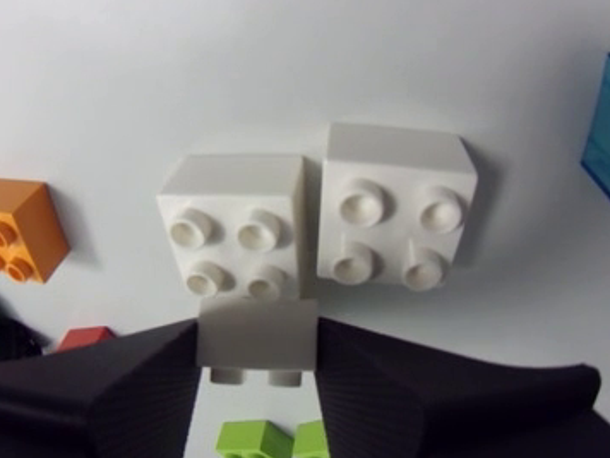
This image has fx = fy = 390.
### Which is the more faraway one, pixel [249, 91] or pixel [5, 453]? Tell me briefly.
It's pixel [249, 91].

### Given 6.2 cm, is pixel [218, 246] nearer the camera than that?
no

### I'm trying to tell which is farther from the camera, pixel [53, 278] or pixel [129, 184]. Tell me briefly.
Pixel [53, 278] is further.

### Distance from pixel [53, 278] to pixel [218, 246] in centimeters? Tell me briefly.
roughly 10.2 cm

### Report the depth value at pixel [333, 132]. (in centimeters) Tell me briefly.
8.4 cm, roughly.

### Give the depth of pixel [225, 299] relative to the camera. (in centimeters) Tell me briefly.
9.9 cm or so.

